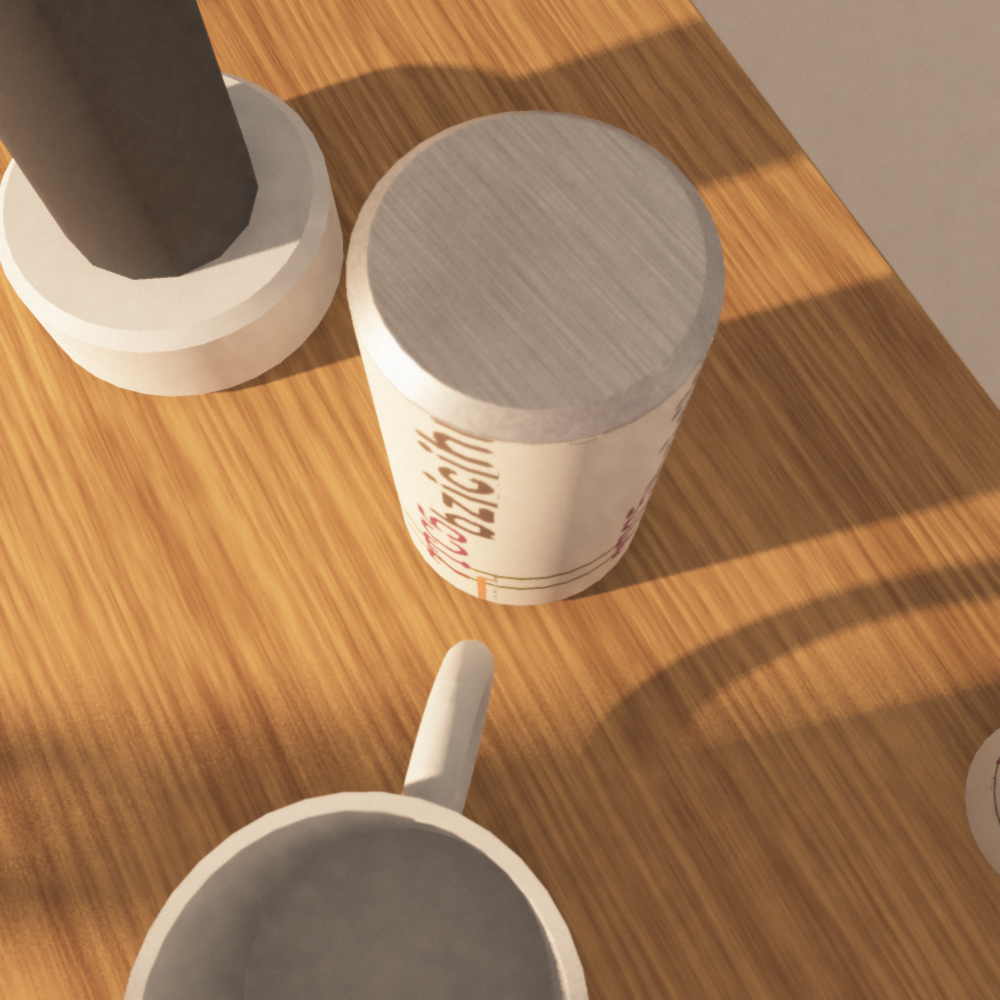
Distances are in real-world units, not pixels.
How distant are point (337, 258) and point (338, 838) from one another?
0.16 metres

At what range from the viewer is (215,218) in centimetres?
27.2

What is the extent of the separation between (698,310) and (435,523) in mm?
85

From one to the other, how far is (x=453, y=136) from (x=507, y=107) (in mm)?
162

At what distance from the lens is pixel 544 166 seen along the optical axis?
7.49 inches

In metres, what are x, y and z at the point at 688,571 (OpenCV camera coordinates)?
(0.051, 0.019, 0.293)

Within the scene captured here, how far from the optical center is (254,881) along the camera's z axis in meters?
0.23

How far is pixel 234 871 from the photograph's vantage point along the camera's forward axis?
201mm

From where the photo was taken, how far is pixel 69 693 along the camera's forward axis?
0.923 ft

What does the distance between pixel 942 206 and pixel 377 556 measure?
133.7 cm

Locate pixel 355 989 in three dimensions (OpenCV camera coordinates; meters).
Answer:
(-0.034, 0.115, 0.255)

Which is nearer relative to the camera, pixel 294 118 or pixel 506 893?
pixel 506 893

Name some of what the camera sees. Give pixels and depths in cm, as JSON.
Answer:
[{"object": "can", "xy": [531, 342], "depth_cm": 17.9}]

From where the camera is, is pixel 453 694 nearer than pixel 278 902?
Yes

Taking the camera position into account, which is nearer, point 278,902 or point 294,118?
point 278,902

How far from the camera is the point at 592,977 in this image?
259 millimetres

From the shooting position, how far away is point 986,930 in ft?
0.86

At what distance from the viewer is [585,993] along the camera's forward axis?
18.0 centimetres
